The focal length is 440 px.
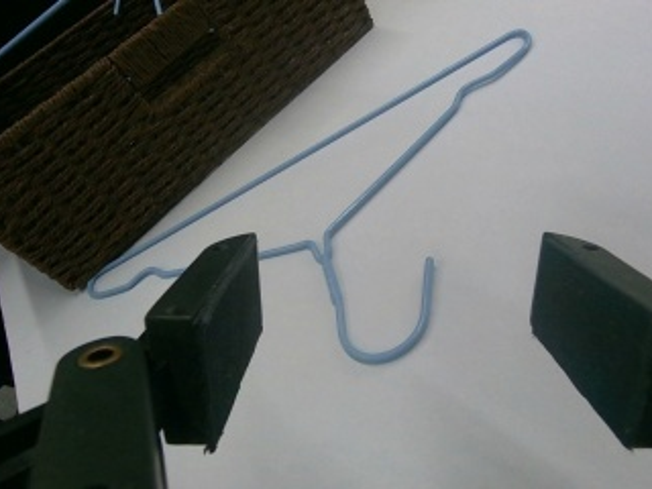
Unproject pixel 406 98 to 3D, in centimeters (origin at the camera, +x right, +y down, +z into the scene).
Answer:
(6.2, -11.1, 33.5)

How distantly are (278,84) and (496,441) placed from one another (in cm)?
34.4

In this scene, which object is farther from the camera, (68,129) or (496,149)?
(68,129)

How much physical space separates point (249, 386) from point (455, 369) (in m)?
0.110

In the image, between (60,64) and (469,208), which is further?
(60,64)

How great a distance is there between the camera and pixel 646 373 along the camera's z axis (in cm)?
6.5

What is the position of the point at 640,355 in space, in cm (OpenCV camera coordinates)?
(4.9, 1.7, 6.5)

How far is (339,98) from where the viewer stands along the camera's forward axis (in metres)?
0.381

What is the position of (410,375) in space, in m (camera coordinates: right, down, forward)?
(0.038, 0.059, 0.196)

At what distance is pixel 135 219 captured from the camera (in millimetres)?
379

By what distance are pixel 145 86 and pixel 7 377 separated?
49.01 inches

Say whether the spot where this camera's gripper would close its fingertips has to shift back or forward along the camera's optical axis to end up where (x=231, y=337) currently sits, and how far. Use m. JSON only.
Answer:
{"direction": "back", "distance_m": 0.030}

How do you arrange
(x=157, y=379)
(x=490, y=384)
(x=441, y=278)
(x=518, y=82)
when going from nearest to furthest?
(x=157, y=379) → (x=490, y=384) → (x=441, y=278) → (x=518, y=82)

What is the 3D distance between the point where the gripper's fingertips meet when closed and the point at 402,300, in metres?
0.116

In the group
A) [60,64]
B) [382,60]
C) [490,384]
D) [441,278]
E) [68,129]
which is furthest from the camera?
[60,64]

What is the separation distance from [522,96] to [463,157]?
60 millimetres

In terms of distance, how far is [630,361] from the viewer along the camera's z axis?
68 millimetres

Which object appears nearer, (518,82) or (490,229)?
(490,229)

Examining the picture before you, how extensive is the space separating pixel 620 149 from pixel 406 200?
4.55 inches

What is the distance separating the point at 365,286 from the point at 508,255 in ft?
0.248

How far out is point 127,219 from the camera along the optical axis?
0.376m

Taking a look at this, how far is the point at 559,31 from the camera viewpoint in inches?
11.76

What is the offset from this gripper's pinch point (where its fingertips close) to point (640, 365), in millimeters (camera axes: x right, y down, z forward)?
(33, 13, -46)

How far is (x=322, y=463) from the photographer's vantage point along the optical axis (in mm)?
191

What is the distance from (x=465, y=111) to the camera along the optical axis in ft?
0.958

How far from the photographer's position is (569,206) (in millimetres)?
209

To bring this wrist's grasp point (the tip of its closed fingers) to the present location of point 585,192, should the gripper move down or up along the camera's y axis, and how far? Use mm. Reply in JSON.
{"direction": "up", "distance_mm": 32}
